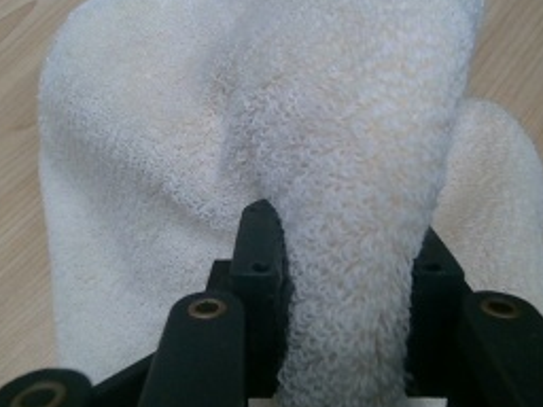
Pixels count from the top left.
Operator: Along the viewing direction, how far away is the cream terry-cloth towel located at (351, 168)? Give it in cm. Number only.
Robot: 8.4
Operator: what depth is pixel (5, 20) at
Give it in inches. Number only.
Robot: 9.5
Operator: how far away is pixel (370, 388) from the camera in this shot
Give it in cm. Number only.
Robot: 7.7
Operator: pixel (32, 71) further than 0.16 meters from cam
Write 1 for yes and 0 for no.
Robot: 1
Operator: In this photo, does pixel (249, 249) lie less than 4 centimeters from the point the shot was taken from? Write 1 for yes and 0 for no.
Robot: 0
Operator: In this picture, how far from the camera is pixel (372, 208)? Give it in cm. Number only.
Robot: 8.1
